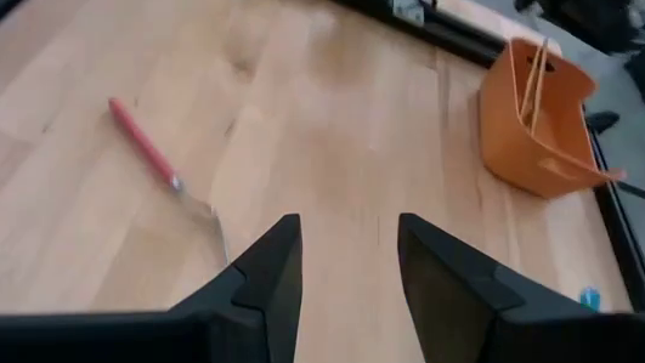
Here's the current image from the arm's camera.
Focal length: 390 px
### What depth would a depth sensor at the camera report for the point at (197, 68)? Answer in a sentence.
In this image, the depth of the point at (197, 68) is roughly 40 cm.

### please estimate depth for the point at (107, 324)
Answer in a sentence.
From where the picture was taken, the point at (107, 324) is about 4 cm away.

### Estimate the depth separation of the point at (151, 239) relative to the point at (10, 304). Answer in a sentence.
The extra depth of the point at (151, 239) over the point at (10, 304) is 5 cm.

### Judging from the image, how far is the point at (197, 68) from the point at (151, 239)? Answer in a sentence.
A straight line from the point at (197, 68) to the point at (151, 239) would be 19 cm long.

### Between the point at (454, 0) and the point at (260, 301), what's the distance? Answer in a sentence.
The vector from the point at (454, 0) to the point at (260, 301) has a length of 75 cm.

### Which of these two is further from the camera: the point at (85, 198), the point at (260, 301)? Answer in a sentence.
Of the point at (85, 198) and the point at (260, 301), the camera is farther from the point at (85, 198).

### Quick one: depth of the point at (454, 0)? Answer in a sentence.
The point at (454, 0) has a depth from the camera of 69 cm.

